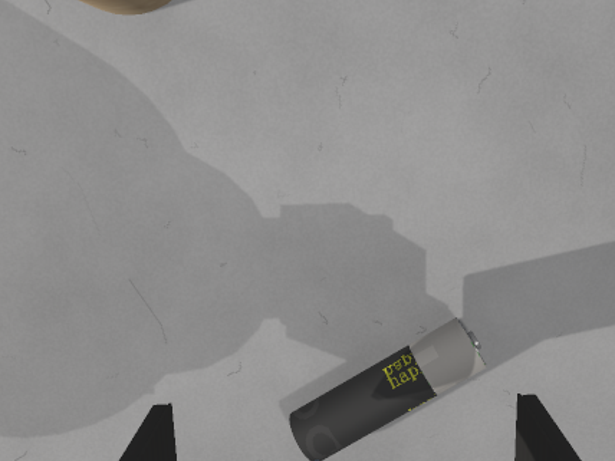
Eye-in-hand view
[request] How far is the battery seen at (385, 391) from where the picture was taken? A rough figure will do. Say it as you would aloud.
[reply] Fifteen centimetres
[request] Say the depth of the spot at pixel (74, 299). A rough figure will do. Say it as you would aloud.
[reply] Sixteen centimetres
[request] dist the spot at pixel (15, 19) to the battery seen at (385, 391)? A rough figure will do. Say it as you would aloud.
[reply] Twelve centimetres
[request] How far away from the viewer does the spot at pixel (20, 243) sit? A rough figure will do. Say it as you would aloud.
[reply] Sixteen centimetres
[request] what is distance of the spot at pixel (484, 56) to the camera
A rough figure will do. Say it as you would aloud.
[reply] Fifteen centimetres
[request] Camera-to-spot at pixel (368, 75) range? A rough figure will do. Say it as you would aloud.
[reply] Fifteen centimetres
